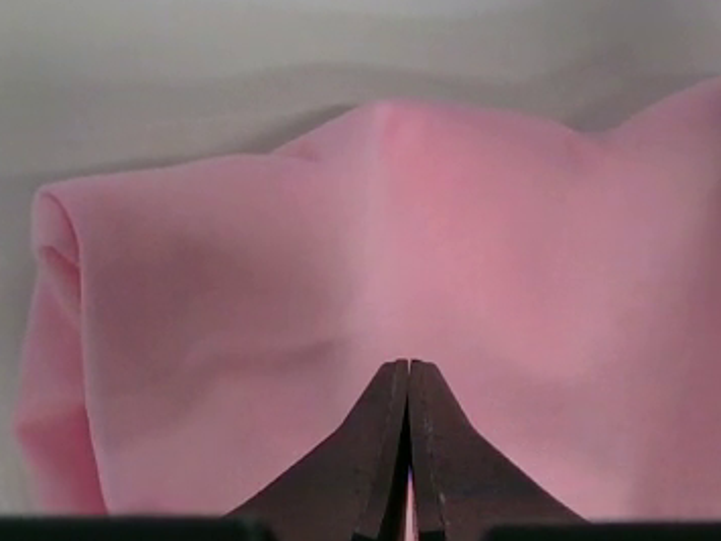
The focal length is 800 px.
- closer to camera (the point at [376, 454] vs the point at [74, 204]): The point at [376, 454]
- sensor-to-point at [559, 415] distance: 8 in
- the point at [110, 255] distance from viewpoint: 7 in
